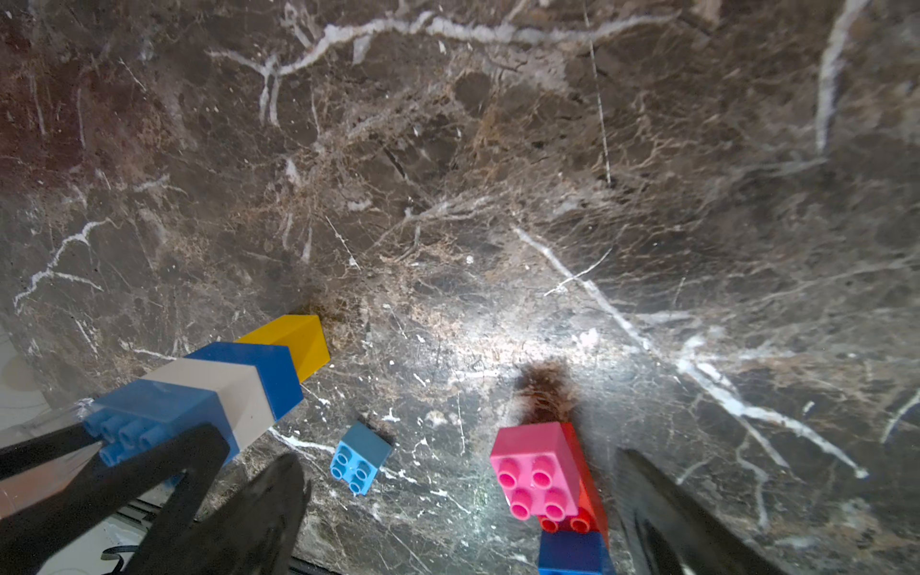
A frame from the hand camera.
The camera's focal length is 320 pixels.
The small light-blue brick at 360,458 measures 3 centimetres across.
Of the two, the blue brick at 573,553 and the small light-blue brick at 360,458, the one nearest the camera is the blue brick.
